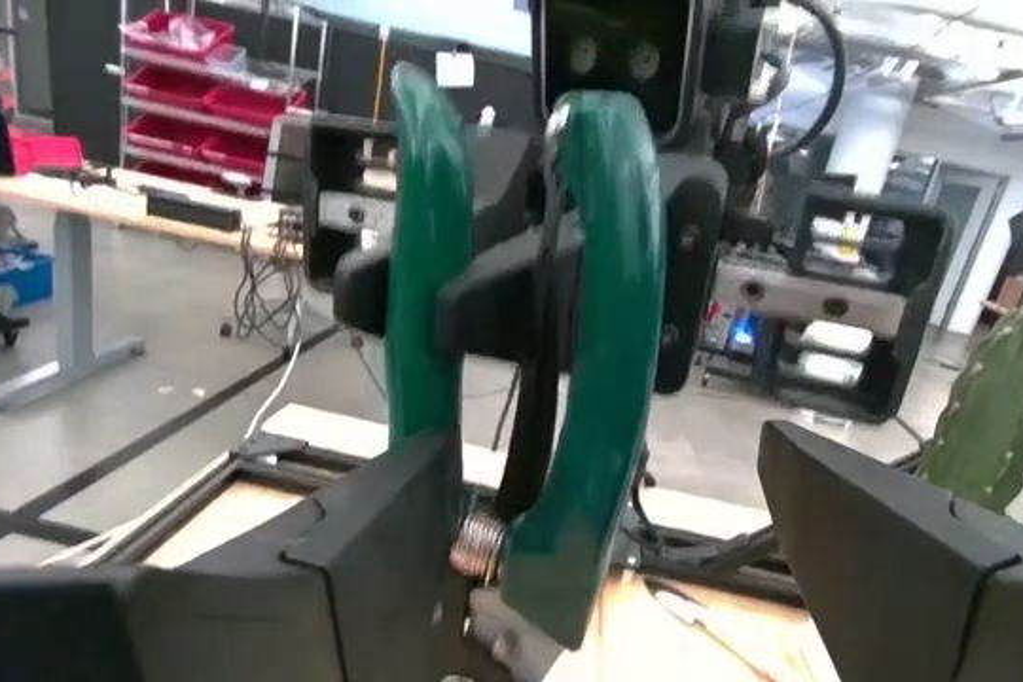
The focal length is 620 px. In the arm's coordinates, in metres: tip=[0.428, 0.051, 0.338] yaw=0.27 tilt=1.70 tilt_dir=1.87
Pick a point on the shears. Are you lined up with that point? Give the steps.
Shears: at (592, 323)
Spot straight below the gripper: (581, 592)
Offset right in the image ≈ -0.011 m
Offset up in the image ≈ -0.008 m, after correcting for the viewing angle (in raw pixels, the point is above the landing spot)
Image right, in the arm's axes = (cos(yaw), sin(yaw)) = (cos(0.27), sin(0.27)) = (0.964, 0.267)
Image up, in the arm's axes = (-sin(yaw), cos(yaw)) = (-0.267, 0.964)
Move = offset right · image right + offset up · image up = -0.011 · (0.964, 0.267) + (-0.008) · (-0.267, 0.964) = (-0.008, -0.011) m
Target = tip + move = (0.428, 0.051) + (-0.008, -0.011) = (0.420, 0.040) m
Distance to move = √((-0.008)² + (-0.011)²) = 0.014 m
Lined up (within 0.02 m)? 0.014 < 0.02, so yes
